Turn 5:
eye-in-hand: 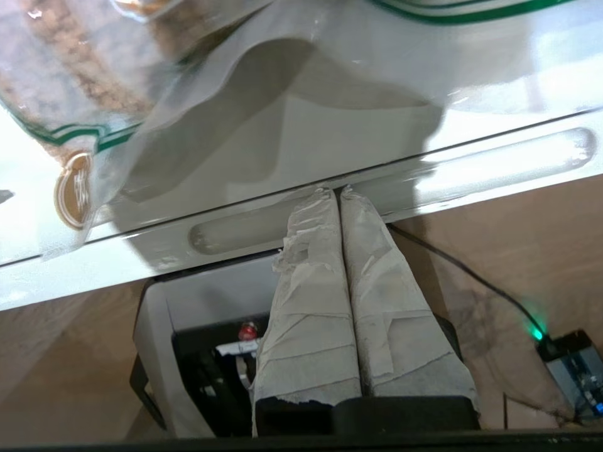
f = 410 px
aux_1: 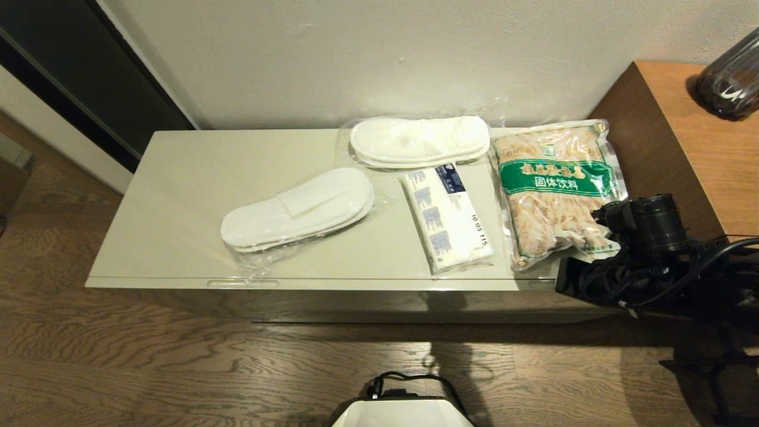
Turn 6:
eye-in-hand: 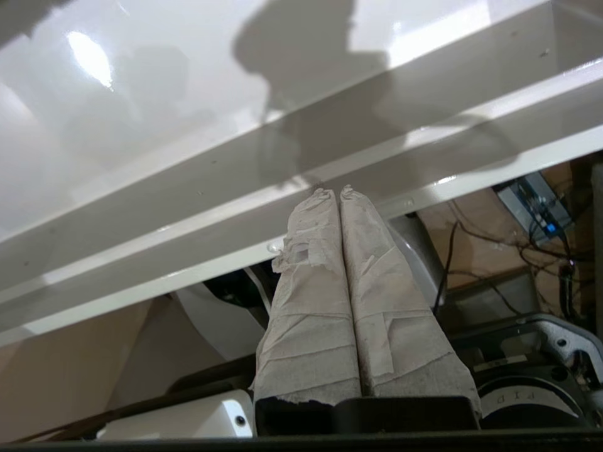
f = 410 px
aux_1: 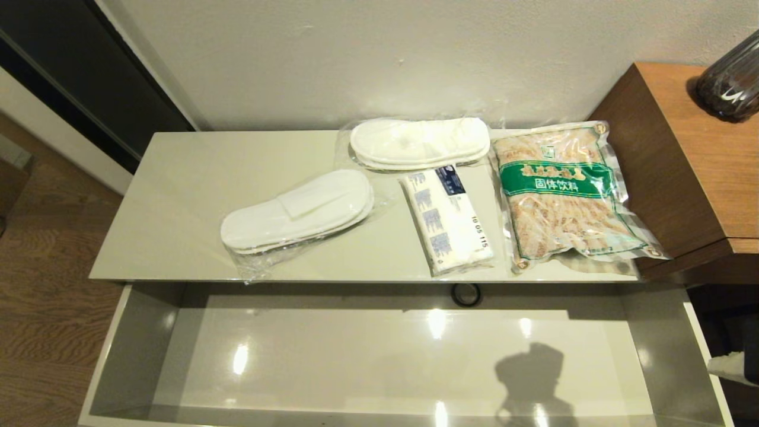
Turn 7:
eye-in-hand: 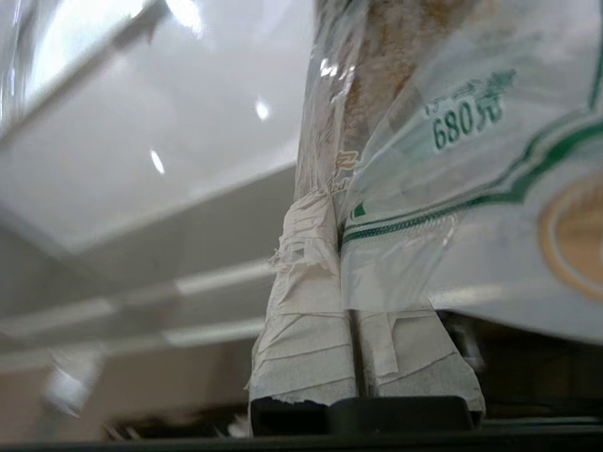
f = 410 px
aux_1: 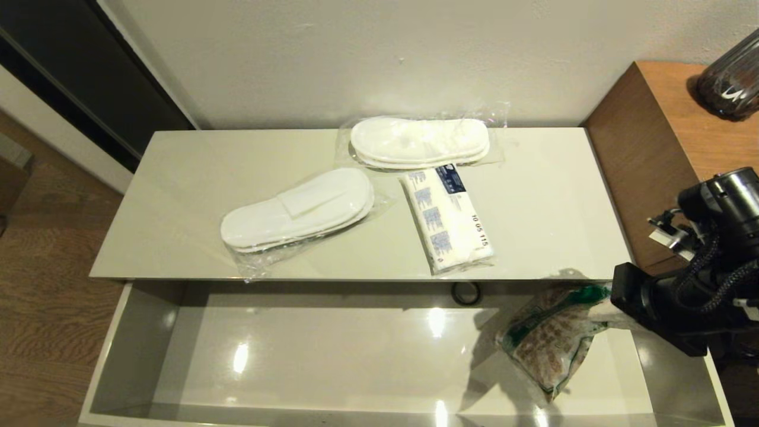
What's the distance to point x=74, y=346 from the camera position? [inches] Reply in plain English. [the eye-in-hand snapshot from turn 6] Point x=74, y=346 lies at roughly 45 inches from the camera.
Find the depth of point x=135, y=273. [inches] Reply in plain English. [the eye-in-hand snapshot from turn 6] From the lens, point x=135, y=273 is about 15 inches away.
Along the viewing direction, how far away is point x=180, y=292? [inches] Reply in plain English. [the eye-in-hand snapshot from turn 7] Point x=180, y=292 sits 18 inches from the camera.
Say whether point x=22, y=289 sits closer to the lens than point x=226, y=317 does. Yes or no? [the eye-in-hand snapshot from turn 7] no
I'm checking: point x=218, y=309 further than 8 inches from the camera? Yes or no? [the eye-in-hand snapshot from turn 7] yes
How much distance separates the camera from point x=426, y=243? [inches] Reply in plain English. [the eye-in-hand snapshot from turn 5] The depth at point x=426, y=243 is 31 inches.
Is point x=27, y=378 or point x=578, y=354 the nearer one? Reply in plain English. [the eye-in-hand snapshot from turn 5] The nearer to the camera, of point x=27, y=378 and point x=578, y=354, is point x=578, y=354.
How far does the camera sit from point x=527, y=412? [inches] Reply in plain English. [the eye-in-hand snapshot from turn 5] The distance between the lens and point x=527, y=412 is 36 inches.
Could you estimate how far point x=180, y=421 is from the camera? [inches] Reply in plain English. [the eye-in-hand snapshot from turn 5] Point x=180, y=421 is at a depth of 28 inches.
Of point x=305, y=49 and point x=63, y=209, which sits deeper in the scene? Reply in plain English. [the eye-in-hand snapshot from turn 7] Seen from the camera, of point x=305, y=49 and point x=63, y=209 the further one is point x=63, y=209.
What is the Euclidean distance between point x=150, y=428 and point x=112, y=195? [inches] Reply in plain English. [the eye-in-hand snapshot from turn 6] The actual distance between point x=150, y=428 and point x=112, y=195 is close to 12 inches.
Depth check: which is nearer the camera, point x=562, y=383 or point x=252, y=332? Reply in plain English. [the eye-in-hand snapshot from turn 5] From the camera's viewpoint, the closer of point x=562, y=383 and point x=252, y=332 is point x=252, y=332.
